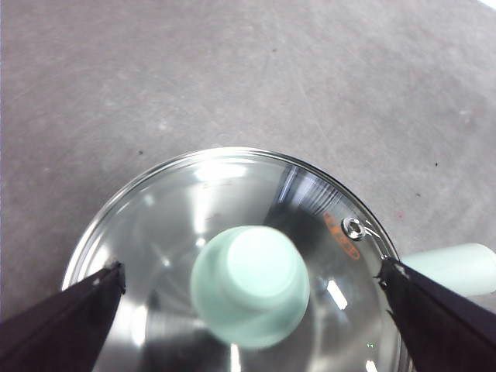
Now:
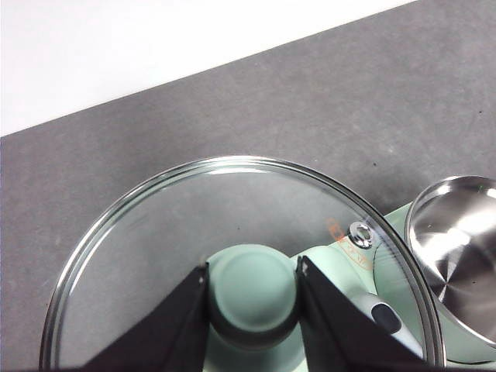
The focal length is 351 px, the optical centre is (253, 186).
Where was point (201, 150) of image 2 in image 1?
out of view
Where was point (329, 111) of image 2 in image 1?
[67, 88]
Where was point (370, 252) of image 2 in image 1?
moved
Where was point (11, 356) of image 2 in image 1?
out of view
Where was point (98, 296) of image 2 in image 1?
out of view
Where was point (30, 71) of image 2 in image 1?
out of view
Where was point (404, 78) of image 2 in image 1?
[173, 24]
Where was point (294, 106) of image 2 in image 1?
[8, 92]
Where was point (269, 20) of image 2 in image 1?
out of view
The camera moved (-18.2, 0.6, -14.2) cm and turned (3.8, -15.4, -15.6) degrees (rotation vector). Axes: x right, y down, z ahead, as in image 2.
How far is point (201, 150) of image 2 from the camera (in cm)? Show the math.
Same point in image 1: out of view, so can't triangulate
Depth ≈ 51.5 cm
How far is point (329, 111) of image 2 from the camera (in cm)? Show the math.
Same point in image 1: (67, 88)
Lens distortion: small
With the camera's turn undone = (67, 88) rotated by (-3.8, 15.4, 15.6) degrees = (202, 90)
Shift in x = 202 − 329 = -127 px
Pixels from centre = 202 − 253 = -51 px
Depth = (focal length × move right − pixels from centre × move ahead) ÷ shift = (351 × (-18.2) − (-51) × (-14.2)) ÷ (-127) = (-6388.2 − 724.2) ÷ (-127) = -7112.4 ÷ (-127) = 56.0 cm
